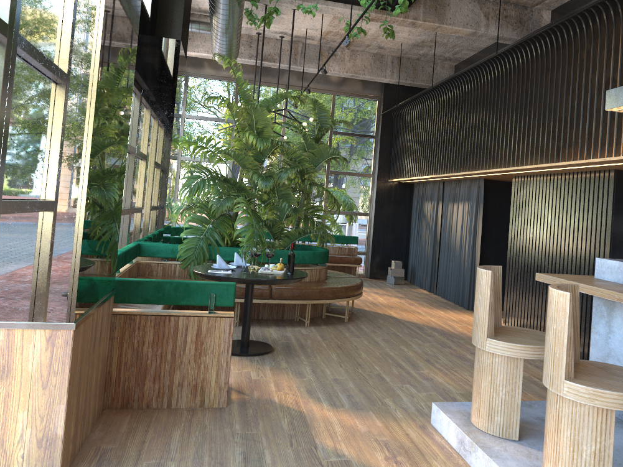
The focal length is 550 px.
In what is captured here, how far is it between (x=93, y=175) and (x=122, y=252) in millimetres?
2765

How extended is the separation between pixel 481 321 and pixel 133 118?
4824mm

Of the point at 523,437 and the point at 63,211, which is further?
the point at 523,437

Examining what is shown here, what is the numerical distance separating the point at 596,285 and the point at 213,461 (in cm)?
257

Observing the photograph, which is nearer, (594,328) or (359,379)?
(594,328)

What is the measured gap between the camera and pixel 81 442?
3265mm

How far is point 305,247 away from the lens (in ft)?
26.1

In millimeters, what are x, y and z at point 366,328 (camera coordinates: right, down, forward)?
(663, 1134, 6688)

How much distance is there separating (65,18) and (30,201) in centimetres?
89

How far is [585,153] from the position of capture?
502 centimetres

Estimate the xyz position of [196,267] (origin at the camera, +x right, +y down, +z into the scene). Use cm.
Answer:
(-108, 32, 541)

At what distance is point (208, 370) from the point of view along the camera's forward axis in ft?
12.9

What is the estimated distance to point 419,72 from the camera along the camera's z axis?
10.6m

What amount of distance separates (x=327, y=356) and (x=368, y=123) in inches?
275

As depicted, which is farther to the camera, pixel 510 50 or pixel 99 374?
pixel 510 50

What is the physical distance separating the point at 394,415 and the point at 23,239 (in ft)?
8.55

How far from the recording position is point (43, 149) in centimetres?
274

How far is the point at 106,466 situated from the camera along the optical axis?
10.1ft

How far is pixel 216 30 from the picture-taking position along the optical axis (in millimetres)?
6937

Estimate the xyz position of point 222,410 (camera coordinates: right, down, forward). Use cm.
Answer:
(-59, 119, 391)

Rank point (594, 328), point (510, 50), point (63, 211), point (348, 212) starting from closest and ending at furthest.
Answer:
point (63, 211) → point (594, 328) → point (510, 50) → point (348, 212)

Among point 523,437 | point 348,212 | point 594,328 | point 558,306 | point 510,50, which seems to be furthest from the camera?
point 348,212

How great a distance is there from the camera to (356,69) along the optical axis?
1037 cm
